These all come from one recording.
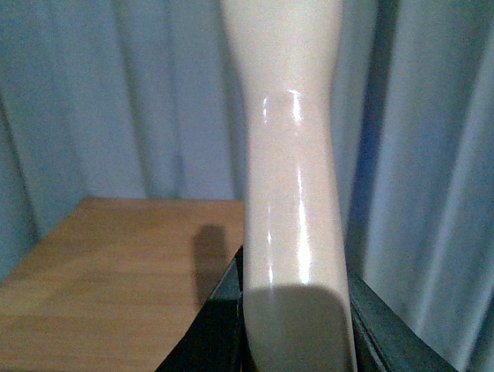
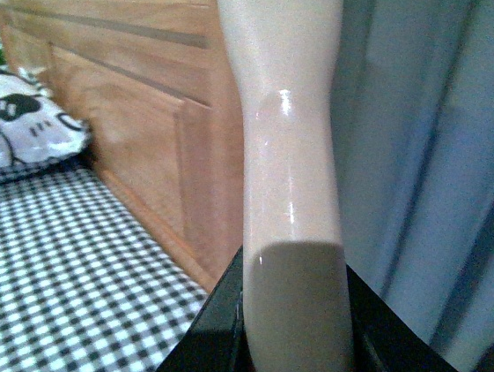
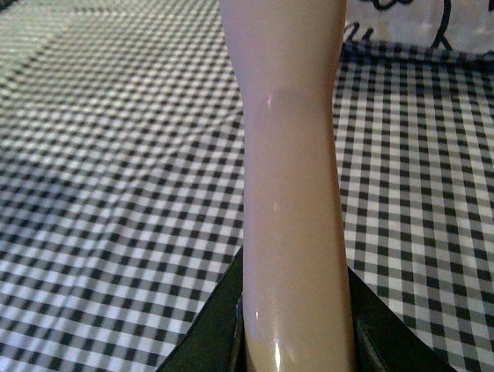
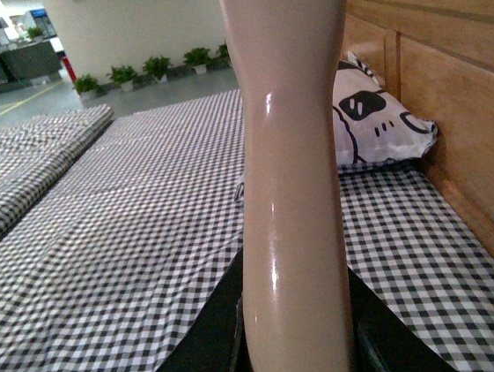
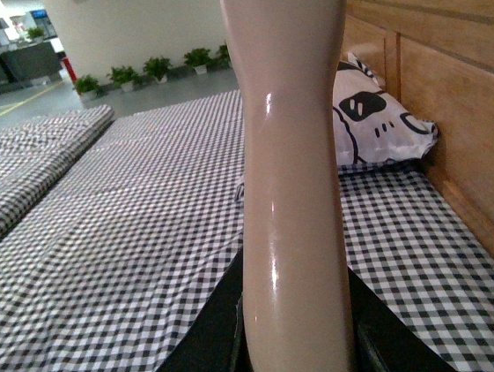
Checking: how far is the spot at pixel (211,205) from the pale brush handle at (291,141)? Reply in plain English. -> Roughly 28.6 inches in a straight line.
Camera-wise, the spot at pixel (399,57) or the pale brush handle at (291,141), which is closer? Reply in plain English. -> Pretty sure it's the pale brush handle at (291,141).
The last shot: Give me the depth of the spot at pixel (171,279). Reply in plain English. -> 24.6 inches or so.
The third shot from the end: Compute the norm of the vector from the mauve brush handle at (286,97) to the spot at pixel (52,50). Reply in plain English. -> approx 28.4 inches
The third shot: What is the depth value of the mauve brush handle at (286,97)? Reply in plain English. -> Maybe 3.5 inches.
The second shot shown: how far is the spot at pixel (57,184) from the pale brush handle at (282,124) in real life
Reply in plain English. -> I'd say 31.4 inches.
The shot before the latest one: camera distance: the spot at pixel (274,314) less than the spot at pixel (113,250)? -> yes
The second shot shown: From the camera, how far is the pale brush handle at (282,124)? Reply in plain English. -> Roughly 3.4 inches from the viewpoint.
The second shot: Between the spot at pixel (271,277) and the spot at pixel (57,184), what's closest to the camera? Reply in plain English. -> The spot at pixel (271,277) is in front.
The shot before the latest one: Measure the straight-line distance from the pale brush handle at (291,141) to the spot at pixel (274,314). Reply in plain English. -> I'd say 1.6 inches.
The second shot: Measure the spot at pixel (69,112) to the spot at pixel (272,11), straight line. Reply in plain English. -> Just about 31.3 inches.
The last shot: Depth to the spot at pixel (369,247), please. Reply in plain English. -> Its depth is about 22.3 inches.
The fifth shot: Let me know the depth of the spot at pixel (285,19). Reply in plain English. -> The depth is 3.8 inches.
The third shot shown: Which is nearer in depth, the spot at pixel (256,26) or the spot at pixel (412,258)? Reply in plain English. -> The nearer one is the spot at pixel (256,26).
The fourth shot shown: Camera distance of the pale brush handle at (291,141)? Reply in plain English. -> I'd estimate 3.4 inches.
